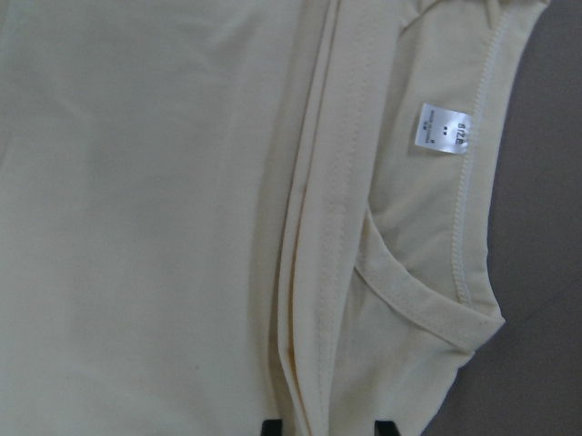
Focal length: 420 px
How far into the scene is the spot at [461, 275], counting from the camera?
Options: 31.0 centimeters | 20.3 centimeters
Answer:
20.3 centimeters
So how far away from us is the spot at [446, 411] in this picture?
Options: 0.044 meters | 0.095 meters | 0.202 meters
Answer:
0.202 meters
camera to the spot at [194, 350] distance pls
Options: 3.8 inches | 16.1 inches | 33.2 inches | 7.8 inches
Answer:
7.8 inches
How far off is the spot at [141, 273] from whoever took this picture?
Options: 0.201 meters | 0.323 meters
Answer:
0.201 meters
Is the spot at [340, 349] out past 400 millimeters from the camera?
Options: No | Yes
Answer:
No
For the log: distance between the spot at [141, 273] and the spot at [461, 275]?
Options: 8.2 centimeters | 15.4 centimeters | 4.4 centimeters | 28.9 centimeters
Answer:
15.4 centimeters
